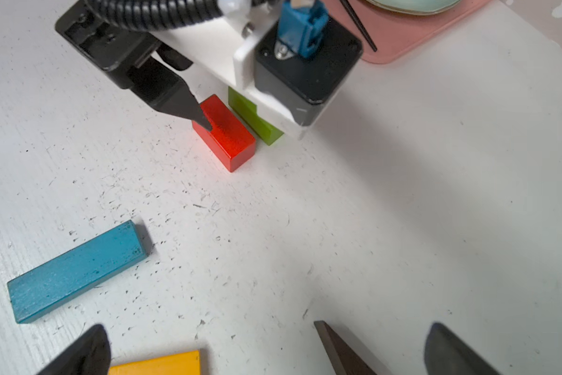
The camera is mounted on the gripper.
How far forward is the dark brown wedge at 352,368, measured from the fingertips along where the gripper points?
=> About 2.8 in, forward only.
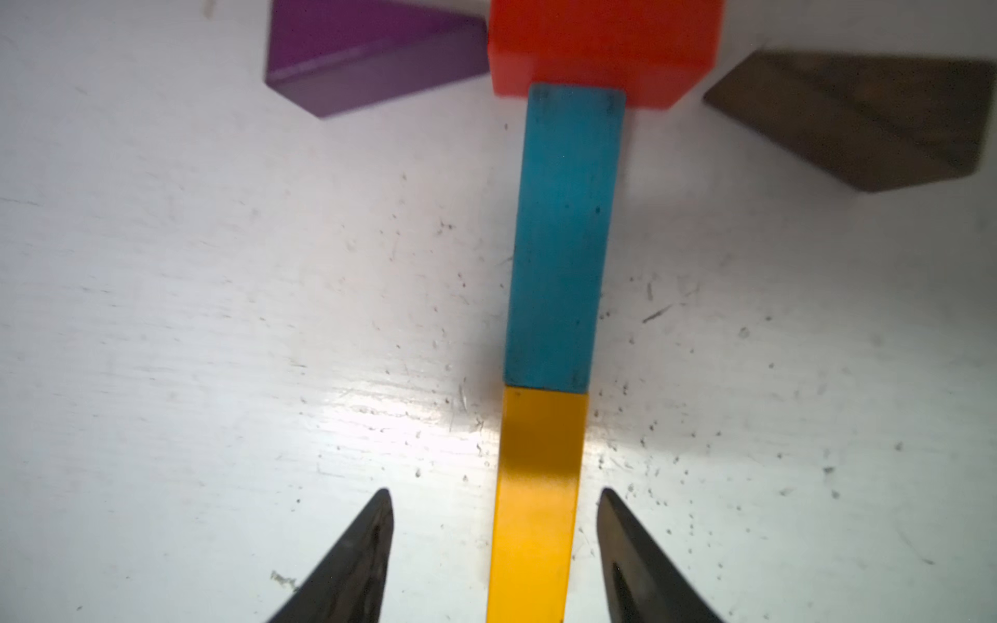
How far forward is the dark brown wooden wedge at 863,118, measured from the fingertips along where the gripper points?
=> About 1.7 in, forward only.
